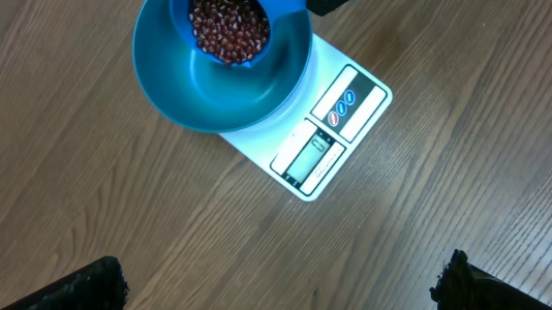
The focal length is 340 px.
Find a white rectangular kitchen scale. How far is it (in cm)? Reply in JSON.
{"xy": [300, 145], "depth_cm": 36.4}
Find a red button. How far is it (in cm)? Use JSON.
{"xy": [334, 117], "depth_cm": 36.1}
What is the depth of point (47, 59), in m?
0.442
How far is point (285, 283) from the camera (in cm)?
37.5
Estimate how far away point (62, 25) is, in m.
0.442
